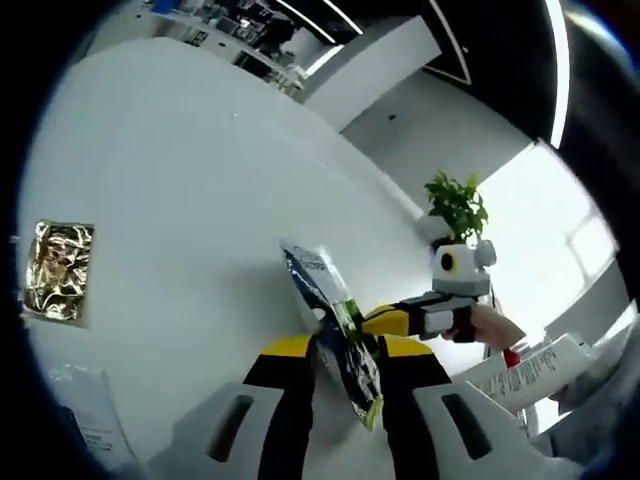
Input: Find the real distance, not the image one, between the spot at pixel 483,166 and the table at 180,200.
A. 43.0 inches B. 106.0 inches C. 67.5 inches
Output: B
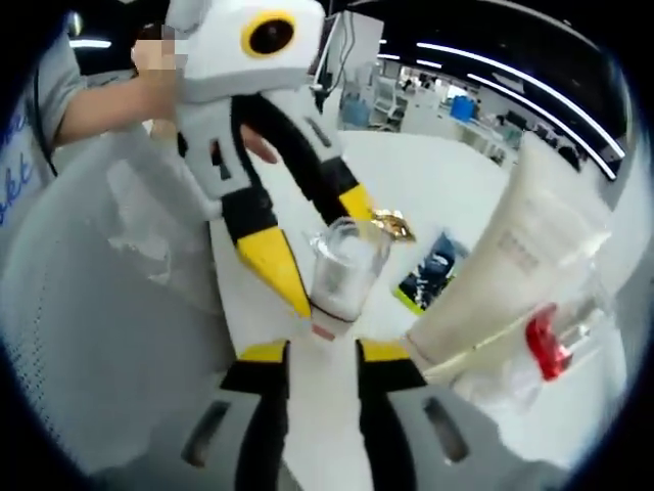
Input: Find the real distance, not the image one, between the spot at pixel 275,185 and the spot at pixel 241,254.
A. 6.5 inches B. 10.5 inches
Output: B
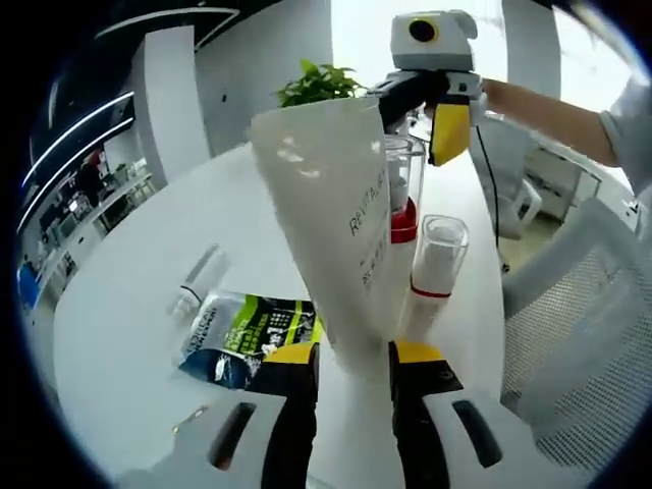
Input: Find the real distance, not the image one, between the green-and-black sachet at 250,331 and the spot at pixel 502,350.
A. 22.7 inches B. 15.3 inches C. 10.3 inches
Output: C
